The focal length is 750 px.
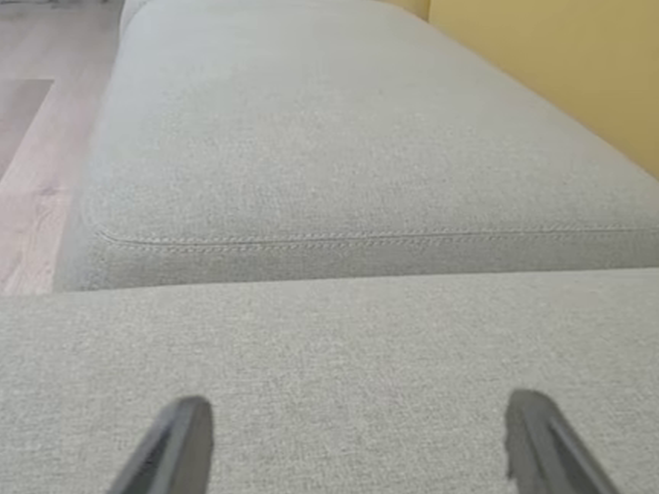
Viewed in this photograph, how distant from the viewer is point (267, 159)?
0.666 m

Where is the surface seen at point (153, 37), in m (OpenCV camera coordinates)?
(-0.256, -0.302, 1.147)

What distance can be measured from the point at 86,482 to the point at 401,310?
0.195 m

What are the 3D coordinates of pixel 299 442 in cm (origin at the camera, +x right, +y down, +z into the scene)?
(-1.2, 7.8, 28.9)

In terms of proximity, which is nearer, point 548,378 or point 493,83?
point 548,378

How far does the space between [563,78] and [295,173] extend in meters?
0.535

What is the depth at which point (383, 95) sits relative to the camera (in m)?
0.822

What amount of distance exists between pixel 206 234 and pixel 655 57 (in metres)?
0.541

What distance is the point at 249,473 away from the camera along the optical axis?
0.897 feet

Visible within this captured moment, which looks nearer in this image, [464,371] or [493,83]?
[464,371]

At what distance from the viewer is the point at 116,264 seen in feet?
1.885

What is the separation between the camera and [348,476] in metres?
0.272

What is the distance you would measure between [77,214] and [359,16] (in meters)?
0.790

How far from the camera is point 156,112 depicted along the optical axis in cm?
79.0

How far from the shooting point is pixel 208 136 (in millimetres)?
707

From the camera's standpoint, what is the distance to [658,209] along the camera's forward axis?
2.206ft

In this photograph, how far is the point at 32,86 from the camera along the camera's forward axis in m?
2.275

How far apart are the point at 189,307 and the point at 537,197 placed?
0.357m

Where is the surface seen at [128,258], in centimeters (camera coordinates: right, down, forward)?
(-15.1, 1.0, 57.3)

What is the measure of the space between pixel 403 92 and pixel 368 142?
16.6 cm
